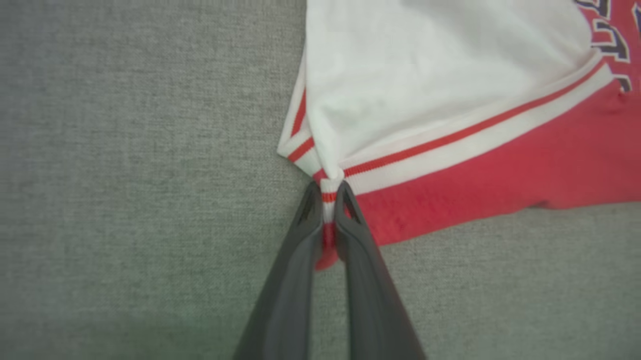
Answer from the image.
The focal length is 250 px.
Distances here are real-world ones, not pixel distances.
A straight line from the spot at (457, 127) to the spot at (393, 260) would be 2.7 in long.
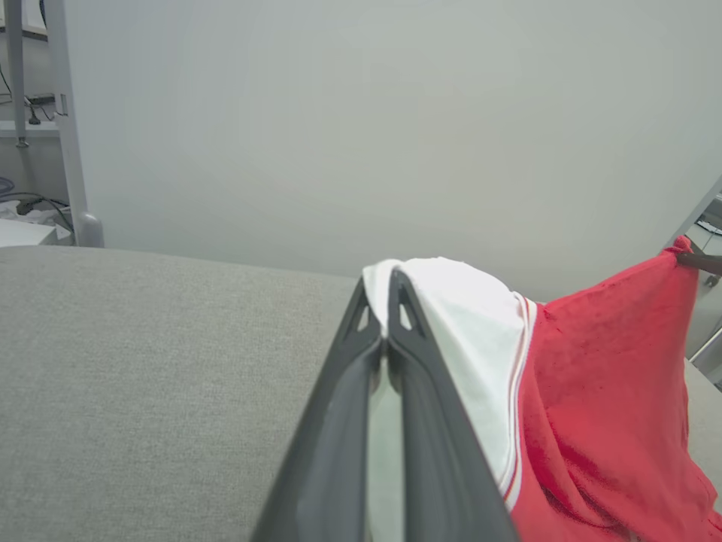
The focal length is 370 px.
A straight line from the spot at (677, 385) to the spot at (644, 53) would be 21.0 in long.
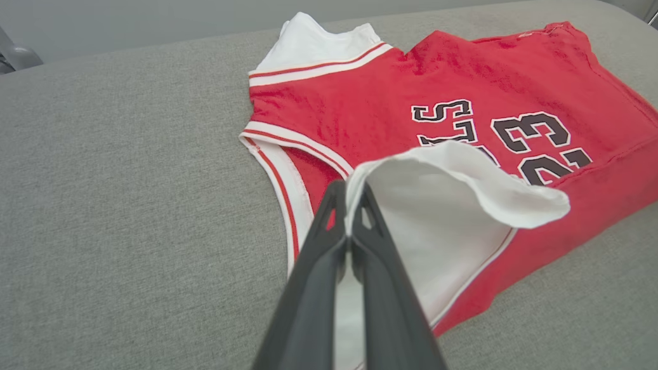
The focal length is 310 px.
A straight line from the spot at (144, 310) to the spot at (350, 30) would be 14.7 in long.
